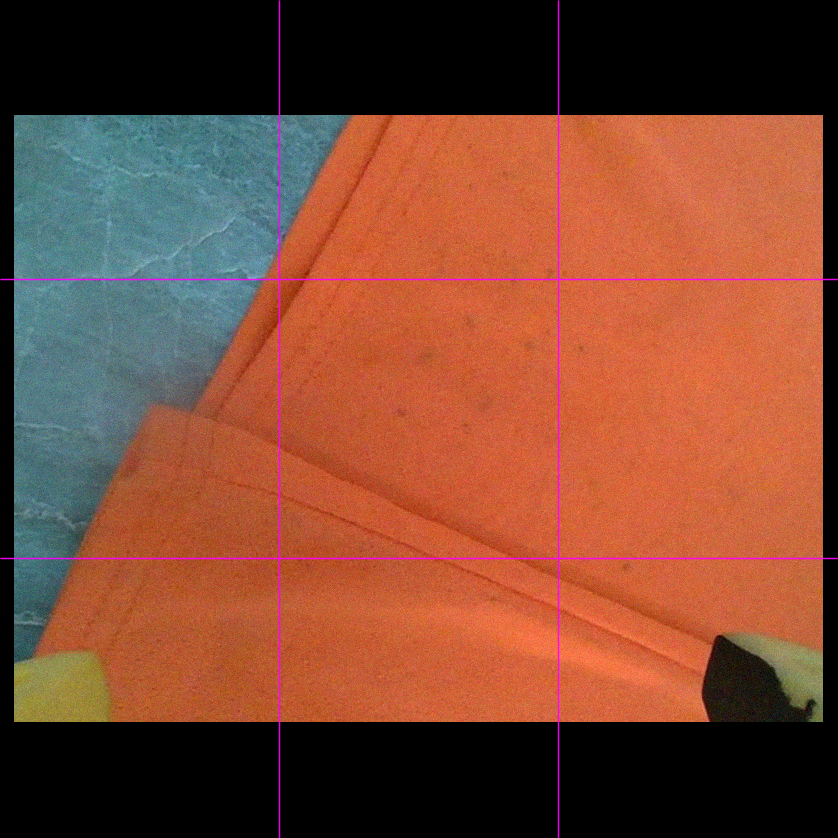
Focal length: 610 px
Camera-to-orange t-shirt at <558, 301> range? about 184 mm
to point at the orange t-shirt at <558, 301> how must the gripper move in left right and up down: right by 46 mm; up by 30 mm
